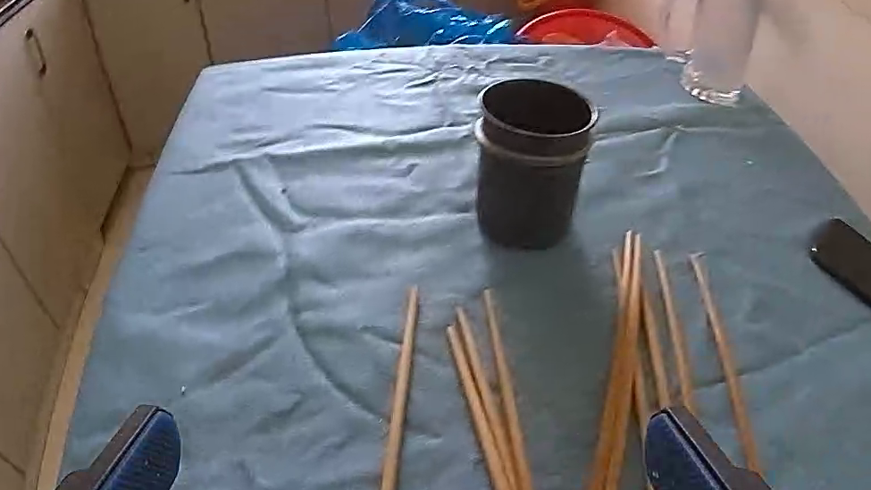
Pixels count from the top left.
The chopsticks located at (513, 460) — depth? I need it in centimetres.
Approximately 28.3 centimetres.
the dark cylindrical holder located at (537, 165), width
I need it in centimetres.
I'd estimate 7.3 centimetres.
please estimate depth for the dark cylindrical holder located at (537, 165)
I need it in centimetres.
34.8 centimetres.
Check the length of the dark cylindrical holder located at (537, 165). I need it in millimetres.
127 millimetres or so.
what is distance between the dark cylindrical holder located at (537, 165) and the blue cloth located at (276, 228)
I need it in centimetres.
Roughly 20.5 centimetres.
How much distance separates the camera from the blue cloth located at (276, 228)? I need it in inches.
The depth is 16.6 inches.
